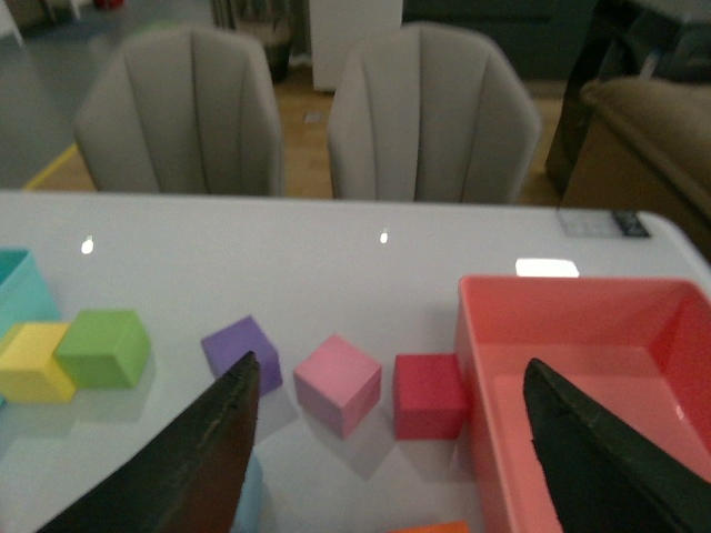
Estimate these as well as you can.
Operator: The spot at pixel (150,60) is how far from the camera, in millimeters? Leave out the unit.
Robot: 1005
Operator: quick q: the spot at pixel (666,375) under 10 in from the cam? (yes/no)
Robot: no
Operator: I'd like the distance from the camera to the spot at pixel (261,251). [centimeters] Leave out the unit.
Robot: 65.9
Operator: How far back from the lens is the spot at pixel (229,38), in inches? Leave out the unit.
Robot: 39.1
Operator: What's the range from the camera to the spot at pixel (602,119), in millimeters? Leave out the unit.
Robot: 1428
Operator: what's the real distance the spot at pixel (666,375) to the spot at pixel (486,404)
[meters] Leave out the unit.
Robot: 0.271
